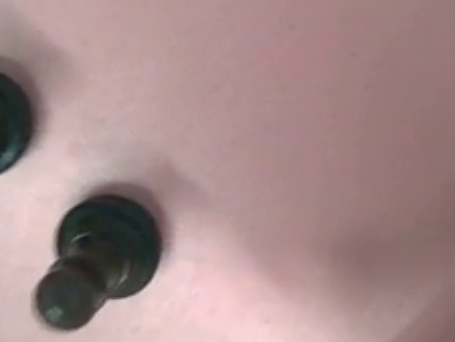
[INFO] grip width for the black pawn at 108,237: 14 mm
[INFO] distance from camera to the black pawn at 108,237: 114 mm
